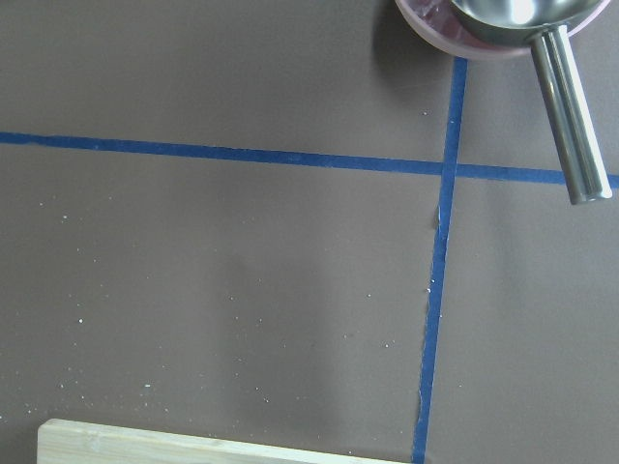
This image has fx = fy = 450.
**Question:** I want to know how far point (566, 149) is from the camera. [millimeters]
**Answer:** 233 mm

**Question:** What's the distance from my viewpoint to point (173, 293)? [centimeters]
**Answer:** 37.7 cm

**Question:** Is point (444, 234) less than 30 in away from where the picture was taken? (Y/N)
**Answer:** Y

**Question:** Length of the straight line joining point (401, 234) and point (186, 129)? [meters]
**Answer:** 0.195 m

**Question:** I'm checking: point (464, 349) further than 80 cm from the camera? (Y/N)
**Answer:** N

